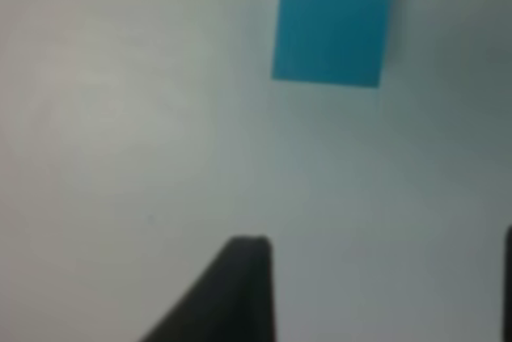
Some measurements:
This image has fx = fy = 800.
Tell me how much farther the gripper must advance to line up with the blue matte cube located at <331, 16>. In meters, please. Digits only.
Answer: 0.182
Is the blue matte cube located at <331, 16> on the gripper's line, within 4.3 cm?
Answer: Yes.
